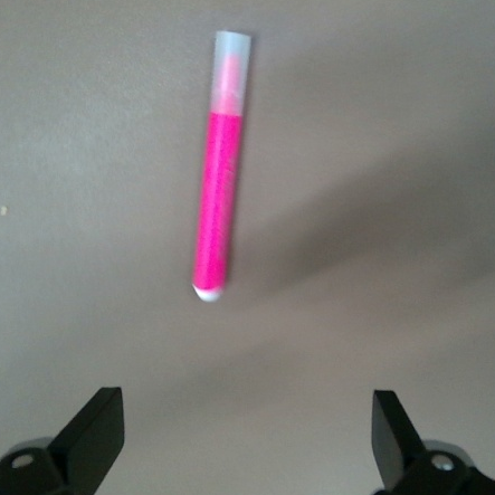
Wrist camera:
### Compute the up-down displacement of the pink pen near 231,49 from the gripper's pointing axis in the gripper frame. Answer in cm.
Up 14cm

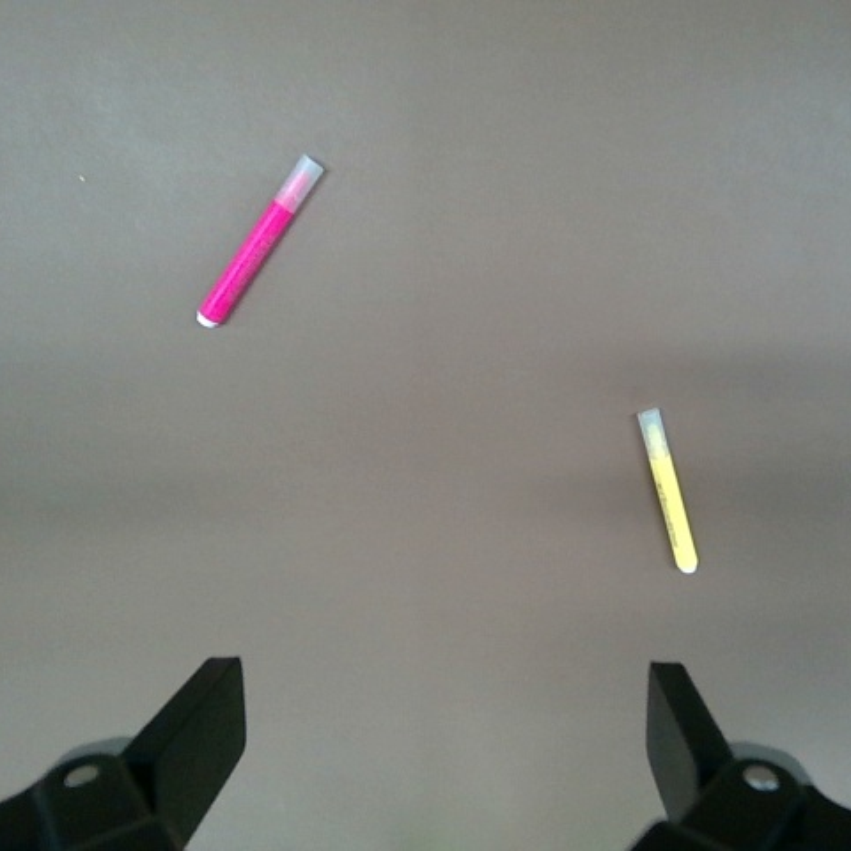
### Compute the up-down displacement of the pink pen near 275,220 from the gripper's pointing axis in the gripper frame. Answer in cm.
Up 16cm

